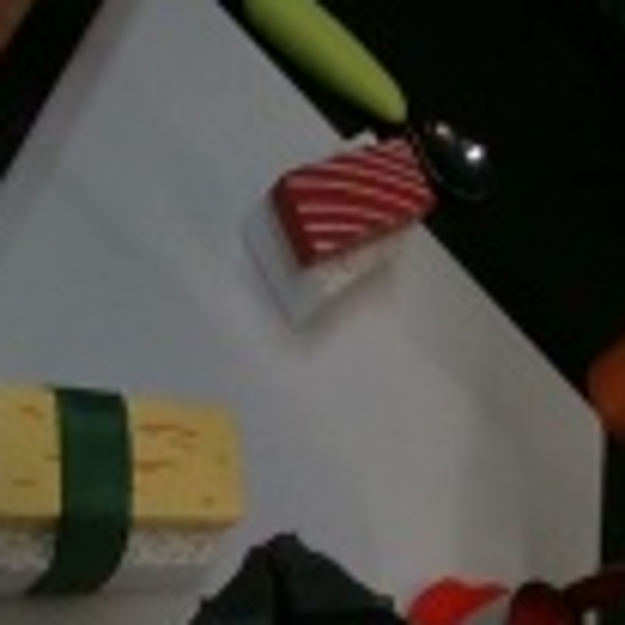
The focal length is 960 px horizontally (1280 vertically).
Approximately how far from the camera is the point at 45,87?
0.326m

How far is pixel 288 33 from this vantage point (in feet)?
1.317

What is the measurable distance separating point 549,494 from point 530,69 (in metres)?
0.202

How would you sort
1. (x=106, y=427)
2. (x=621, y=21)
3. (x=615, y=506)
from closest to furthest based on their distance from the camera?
(x=106, y=427), (x=615, y=506), (x=621, y=21)

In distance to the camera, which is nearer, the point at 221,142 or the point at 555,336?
the point at 221,142

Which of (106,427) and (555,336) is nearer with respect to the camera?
(106,427)

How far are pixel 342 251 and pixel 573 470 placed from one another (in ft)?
0.518

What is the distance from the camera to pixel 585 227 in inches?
20.29

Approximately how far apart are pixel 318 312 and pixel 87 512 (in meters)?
0.150

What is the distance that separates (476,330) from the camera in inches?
16.69

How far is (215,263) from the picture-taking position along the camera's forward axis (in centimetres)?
34.2

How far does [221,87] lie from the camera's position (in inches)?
14.85

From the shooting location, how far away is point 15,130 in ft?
1.026

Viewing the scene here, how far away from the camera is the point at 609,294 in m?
0.507

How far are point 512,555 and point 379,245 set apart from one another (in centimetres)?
11.1

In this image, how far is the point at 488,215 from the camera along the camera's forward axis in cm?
46.2

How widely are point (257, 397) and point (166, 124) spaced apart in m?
0.084

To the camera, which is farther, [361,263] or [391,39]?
[391,39]

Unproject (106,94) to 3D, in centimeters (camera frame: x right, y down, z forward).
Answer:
(-7.3, -5.8, 34.0)

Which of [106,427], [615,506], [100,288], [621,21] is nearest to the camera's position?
[106,427]

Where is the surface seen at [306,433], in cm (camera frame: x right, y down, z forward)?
(-0.2, 3.3, 33.9)

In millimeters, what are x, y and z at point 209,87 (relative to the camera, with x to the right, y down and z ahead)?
(-40, -64, 373)

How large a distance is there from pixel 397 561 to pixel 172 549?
0.379 ft
